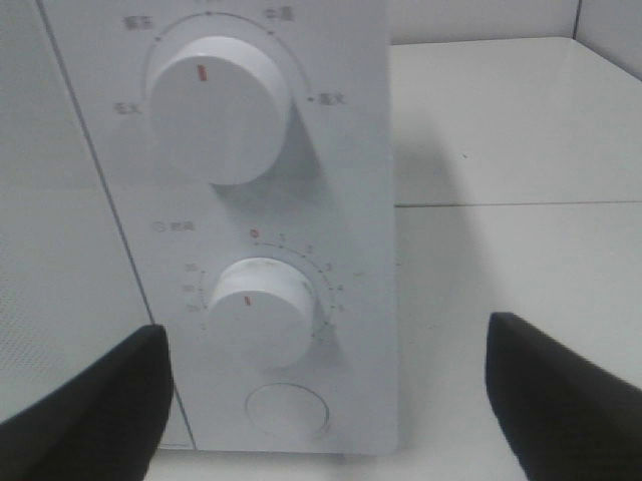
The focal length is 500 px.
(1) Which object lies further away from the lens, the point at (567, 262) or the point at (142, 145)?
Solution: point at (567, 262)
(2) Depth estimate for the point at (611, 150), please. (in cm) A rough figure will do. Leave out the unit.
Solution: 52
(3) Distance of the point at (190, 324) from the lens (cm)? A rough figure will do. Leave out the unit.
Solution: 19
(4) which is deeper the point at (136, 248) or the point at (472, 99)
Solution: point at (472, 99)
